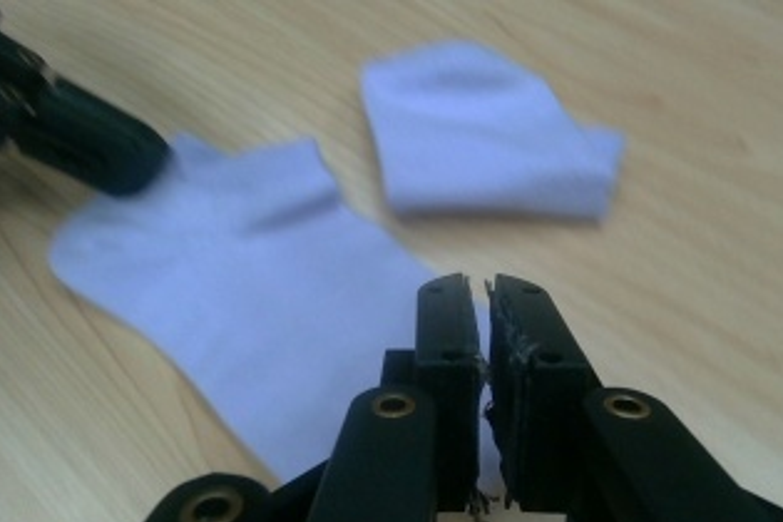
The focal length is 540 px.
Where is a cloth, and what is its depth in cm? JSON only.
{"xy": [480, 145], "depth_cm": 19.6}
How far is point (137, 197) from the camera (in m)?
0.196
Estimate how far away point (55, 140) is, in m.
0.172
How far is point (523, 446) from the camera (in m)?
0.079
